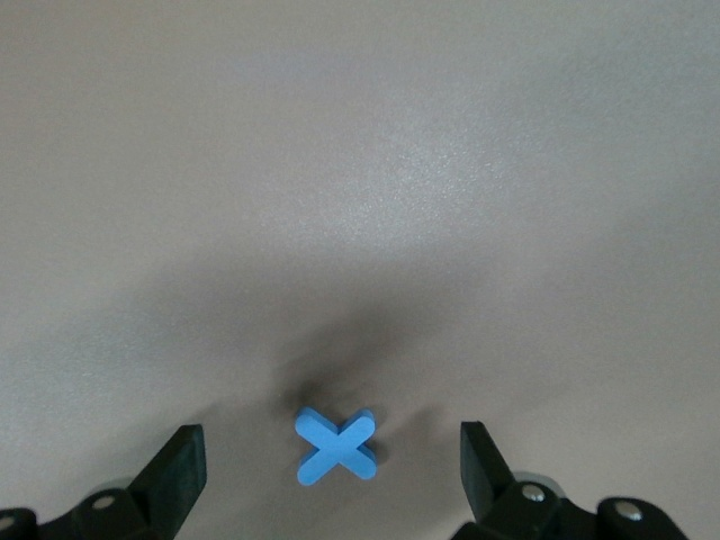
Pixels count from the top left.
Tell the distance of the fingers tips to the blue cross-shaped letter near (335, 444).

My estimate: 1.0 centimetres.

